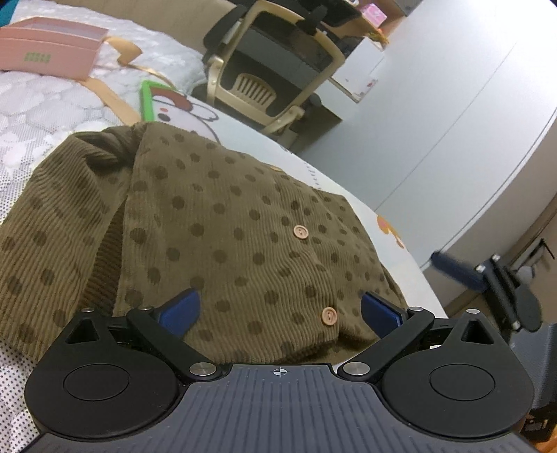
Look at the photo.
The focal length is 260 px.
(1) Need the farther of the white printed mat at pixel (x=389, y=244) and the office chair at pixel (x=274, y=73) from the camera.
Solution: The office chair.
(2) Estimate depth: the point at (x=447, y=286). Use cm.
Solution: 101.4 cm.
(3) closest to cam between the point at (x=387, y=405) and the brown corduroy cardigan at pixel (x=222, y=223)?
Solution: The point at (x=387, y=405).
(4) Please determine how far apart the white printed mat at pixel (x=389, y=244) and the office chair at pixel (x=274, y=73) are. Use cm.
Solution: 91.8 cm.
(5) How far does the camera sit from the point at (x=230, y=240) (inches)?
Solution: 7.0 in.
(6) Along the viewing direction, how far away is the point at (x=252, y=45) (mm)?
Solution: 917 mm.
